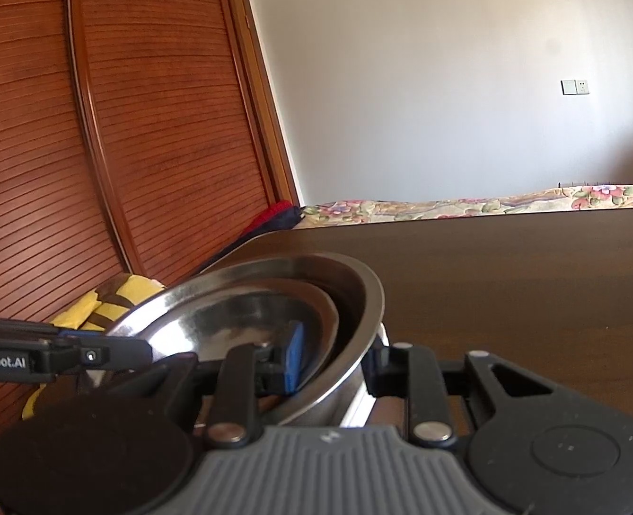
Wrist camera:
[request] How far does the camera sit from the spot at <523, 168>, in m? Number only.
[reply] 1.72
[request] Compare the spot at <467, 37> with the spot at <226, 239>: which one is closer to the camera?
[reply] spot at <226, 239>
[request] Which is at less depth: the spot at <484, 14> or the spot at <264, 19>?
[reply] spot at <484, 14>
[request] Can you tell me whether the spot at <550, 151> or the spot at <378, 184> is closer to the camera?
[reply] spot at <550, 151>
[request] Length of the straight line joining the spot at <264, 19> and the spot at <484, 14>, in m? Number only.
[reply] 1.47
